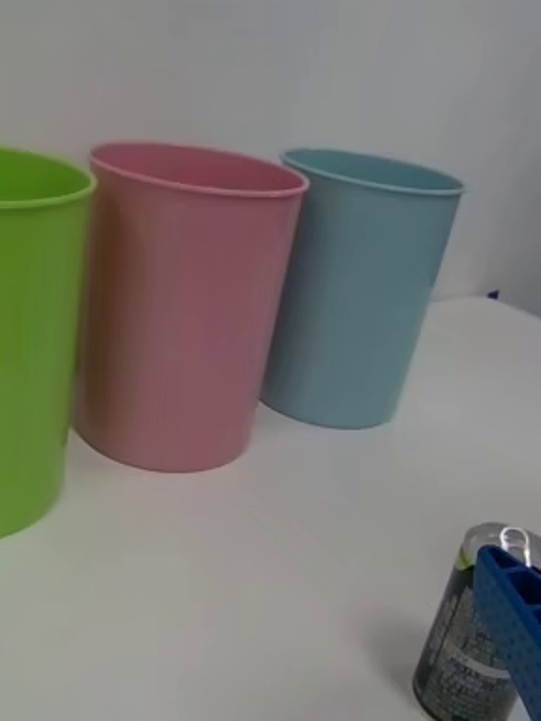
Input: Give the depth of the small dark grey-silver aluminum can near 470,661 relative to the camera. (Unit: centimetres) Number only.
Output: 36.1
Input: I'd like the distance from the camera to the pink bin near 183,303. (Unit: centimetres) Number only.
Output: 48.7
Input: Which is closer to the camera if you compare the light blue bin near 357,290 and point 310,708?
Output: point 310,708
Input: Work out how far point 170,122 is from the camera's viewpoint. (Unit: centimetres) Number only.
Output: 61.7
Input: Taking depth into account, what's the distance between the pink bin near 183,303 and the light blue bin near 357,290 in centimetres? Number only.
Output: 16.9
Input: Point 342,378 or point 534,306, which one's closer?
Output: point 342,378
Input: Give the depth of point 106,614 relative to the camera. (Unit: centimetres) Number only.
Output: 40.5
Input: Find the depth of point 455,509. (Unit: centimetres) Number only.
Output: 56.4
